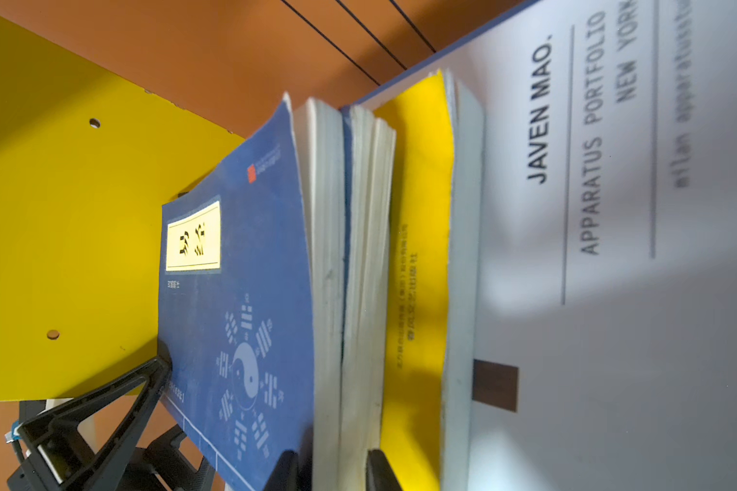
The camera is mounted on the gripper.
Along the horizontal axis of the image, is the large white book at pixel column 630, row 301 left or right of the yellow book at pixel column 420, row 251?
right
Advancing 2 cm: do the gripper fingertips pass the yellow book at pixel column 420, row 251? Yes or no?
no
